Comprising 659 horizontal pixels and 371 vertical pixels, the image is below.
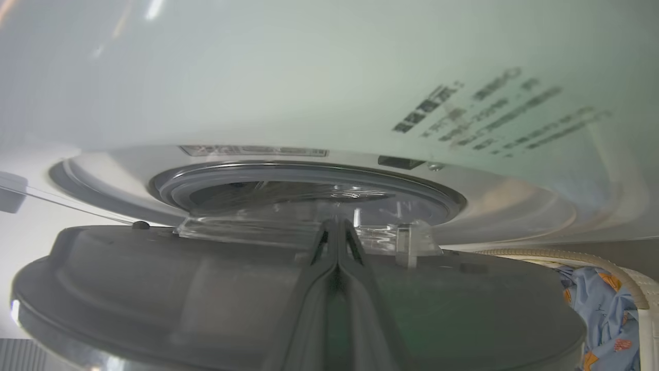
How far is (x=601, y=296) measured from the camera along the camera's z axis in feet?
1.145
